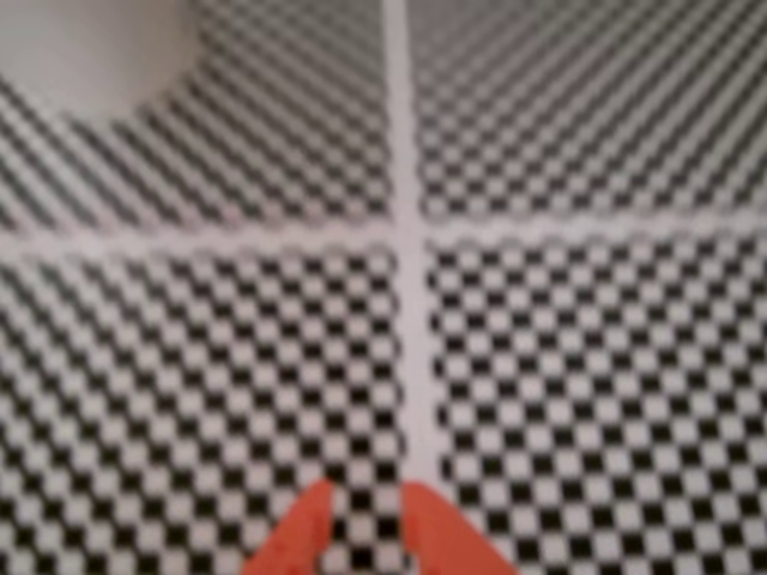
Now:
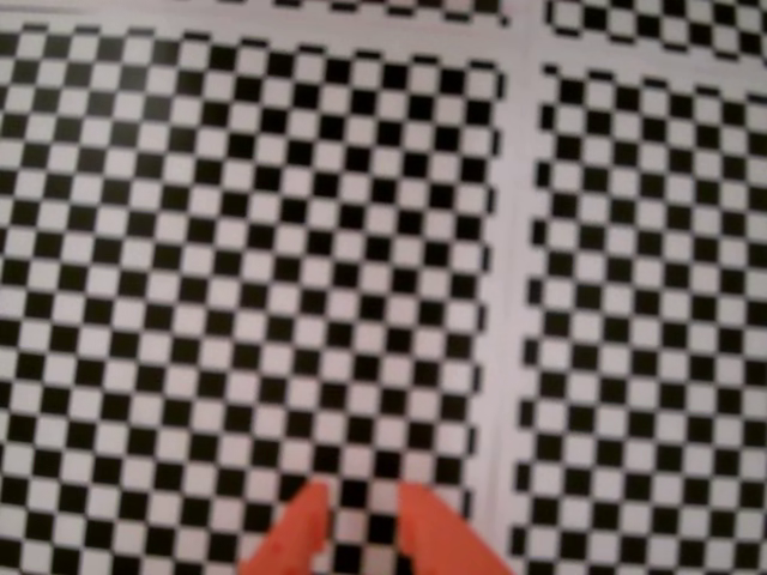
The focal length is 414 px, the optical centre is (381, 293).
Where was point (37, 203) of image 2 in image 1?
[30, 397]
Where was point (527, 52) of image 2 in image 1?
[411, 236]
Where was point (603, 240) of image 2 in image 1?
[490, 370]
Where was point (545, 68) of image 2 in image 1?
[426, 245]
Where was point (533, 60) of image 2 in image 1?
[416, 241]
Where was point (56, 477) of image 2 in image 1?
out of view
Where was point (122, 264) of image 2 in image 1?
[98, 441]
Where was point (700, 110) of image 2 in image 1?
[549, 257]
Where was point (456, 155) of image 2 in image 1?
[365, 317]
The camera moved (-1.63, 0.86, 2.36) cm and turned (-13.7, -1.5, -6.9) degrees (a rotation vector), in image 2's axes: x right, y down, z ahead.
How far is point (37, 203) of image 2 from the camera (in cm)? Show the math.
Same point in image 1: (30, 397)
Lens distortion: small
Corrected for the turn = (30, 397) rotated by (13.7, 1.5, 6.9) degrees = (51, 255)
Parallax in y = 255 - 203 = 52 px
Pixels from centre = 255 - 293 = -38 px
Depth = (focal length * move down - pixels from centre * move ahead) / parallax = (414 * 0.86 - (-38) * 2.36) / 52 = (356.04 - (-89.68)) / 52 = 445.72 / 52 = 8.6 cm
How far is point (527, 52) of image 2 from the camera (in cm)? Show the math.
Same point in image 1: (411, 236)
Lens distortion: small
Corrected for the turn = (411, 236) rotated by (13.7, 1.5, 6.9) degrees = (438, 135)
Parallax in x = 438 - 527 = -89 px
Pixels from centre = 438 - 381 = 57 px
Depth = (focal length * move right - pixels from centre * move ahead) / parallax = (414 * (-1.63) - 57 * 2.36) / (-89) = (-674.82 - 134.52) / (-89) = -809.34 / (-89) = 9.1 cm
